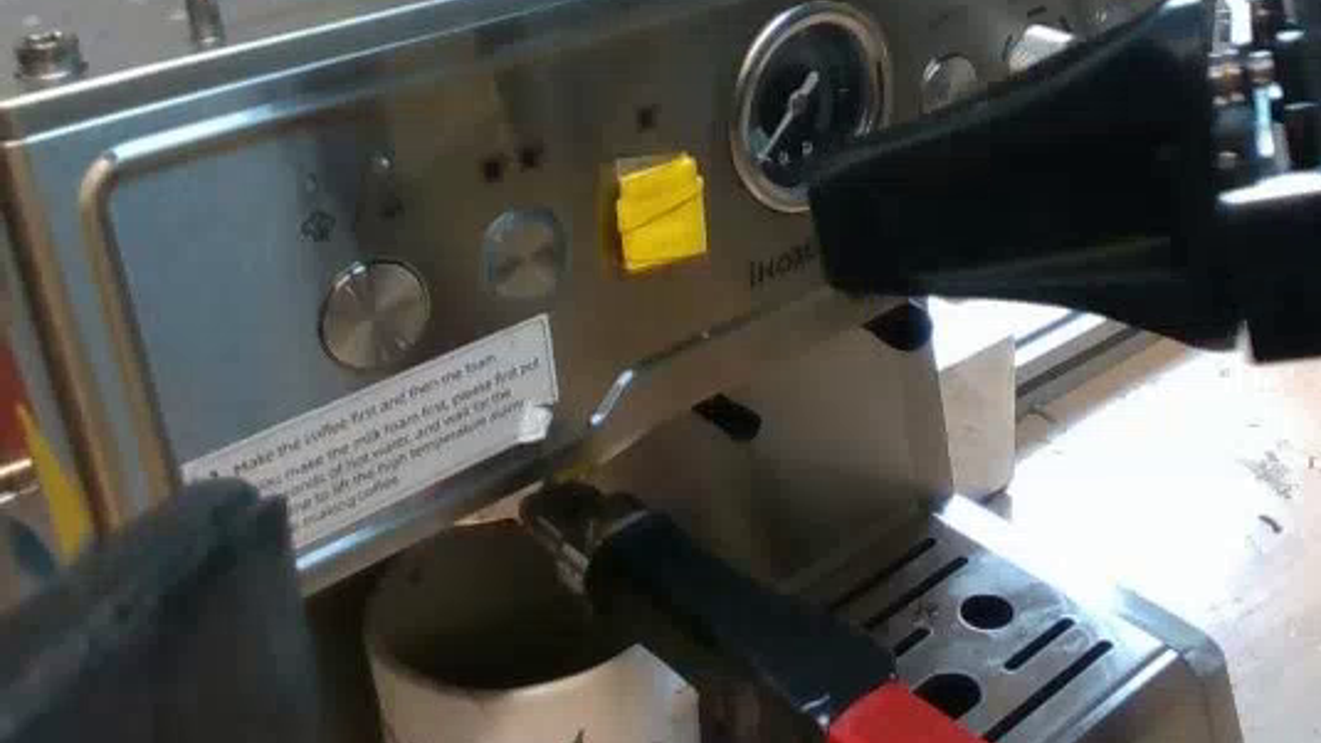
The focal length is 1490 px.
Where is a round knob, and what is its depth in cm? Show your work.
Position in the image: (376, 312)
Opposite edges: (348, 368), (401, 262)
Span in the image = sqrt((401 - 348)^2 + (368 - 262)^2) = 119 px
Physical span: about 2.0 cm
Depth = focal length * physical span / span in the image = 1490 * 2.0 / 119 = 25.0 cm
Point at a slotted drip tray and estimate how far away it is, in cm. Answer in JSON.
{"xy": [988, 598], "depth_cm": 51.0}
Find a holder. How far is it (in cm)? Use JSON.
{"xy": [704, 598], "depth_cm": 29.9}
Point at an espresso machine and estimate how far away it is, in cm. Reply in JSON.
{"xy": [495, 176], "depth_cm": 26.2}
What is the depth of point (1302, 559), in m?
0.620
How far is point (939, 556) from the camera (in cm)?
53.0
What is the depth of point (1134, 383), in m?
0.748
